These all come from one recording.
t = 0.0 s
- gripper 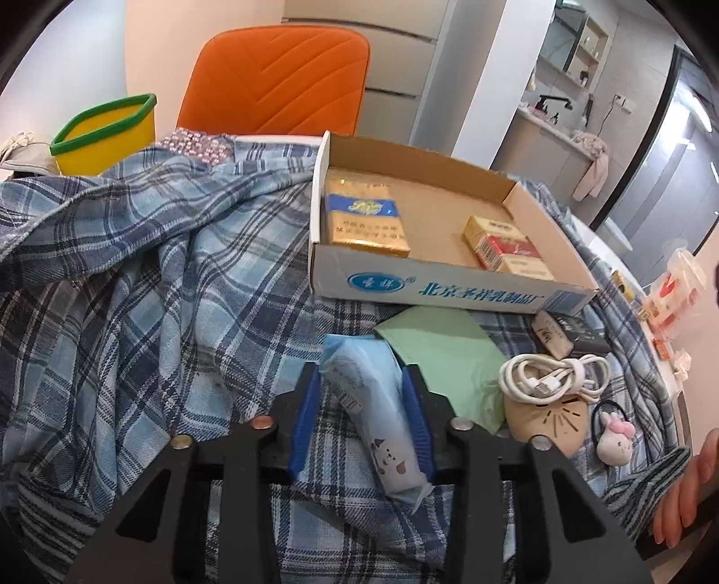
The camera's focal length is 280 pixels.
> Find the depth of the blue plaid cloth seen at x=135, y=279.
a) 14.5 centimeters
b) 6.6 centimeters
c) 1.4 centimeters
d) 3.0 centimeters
a
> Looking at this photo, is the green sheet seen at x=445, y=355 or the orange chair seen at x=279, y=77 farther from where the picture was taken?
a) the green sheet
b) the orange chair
b
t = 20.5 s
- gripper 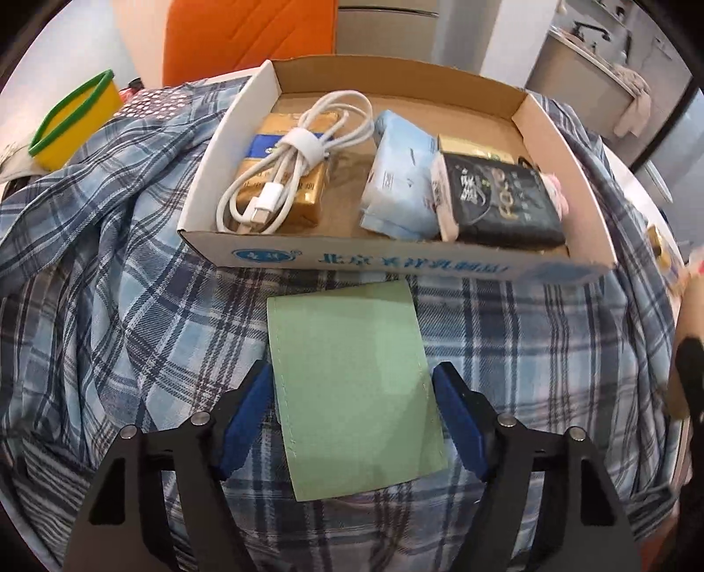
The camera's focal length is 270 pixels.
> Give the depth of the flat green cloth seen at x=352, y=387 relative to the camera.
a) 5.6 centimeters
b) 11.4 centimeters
b
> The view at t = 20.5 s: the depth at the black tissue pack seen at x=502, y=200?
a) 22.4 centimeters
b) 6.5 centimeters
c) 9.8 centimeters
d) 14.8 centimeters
c
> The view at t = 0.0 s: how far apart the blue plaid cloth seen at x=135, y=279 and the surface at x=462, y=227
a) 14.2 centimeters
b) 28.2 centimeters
b
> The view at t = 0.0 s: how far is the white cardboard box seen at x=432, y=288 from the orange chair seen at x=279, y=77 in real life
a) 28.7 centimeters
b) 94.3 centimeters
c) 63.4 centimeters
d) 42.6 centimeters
d
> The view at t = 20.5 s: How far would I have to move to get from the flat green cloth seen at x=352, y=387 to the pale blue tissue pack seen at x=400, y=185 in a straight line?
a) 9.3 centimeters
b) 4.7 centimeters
a
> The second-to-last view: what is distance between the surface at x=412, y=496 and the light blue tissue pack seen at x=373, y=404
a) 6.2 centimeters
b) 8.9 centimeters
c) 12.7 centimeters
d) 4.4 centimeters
d
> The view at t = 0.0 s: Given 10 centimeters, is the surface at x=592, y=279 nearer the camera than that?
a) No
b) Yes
a
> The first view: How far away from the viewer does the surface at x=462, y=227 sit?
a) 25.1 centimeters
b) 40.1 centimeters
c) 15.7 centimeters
a
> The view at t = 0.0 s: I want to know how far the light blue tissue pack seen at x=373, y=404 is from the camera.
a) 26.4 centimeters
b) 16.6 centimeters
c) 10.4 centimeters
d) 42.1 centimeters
c
